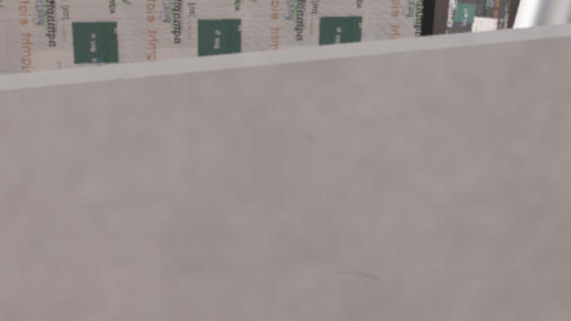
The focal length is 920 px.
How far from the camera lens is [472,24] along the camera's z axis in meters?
1.142

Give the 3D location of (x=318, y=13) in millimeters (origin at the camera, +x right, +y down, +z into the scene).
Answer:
(23, -102, 638)

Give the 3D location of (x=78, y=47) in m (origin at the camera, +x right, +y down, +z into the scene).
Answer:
(-0.141, -0.077, 0.621)

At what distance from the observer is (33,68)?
622mm

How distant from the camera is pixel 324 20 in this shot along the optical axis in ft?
2.103

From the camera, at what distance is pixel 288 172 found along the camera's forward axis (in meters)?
0.413

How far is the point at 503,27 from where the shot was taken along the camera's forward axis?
1132 millimetres

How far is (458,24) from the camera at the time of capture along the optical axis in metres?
1.146

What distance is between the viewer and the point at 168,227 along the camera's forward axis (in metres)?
0.402

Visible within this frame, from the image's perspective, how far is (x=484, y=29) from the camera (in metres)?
1.139

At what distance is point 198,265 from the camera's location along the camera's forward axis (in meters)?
0.414
